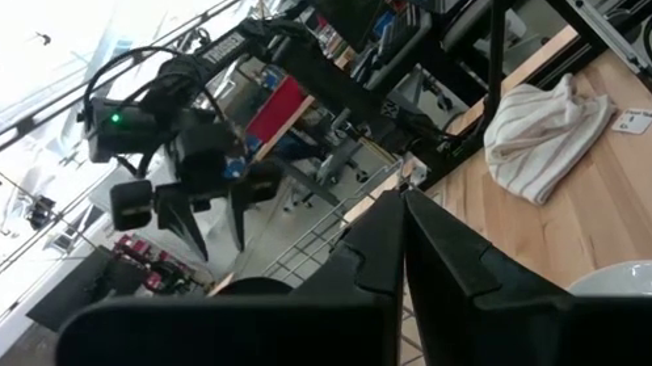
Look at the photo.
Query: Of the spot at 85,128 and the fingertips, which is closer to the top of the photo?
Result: The spot at 85,128
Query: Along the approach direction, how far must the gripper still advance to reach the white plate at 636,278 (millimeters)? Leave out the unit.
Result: 203
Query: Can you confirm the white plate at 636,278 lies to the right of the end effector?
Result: Yes
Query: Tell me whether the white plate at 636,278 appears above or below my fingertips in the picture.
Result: Below
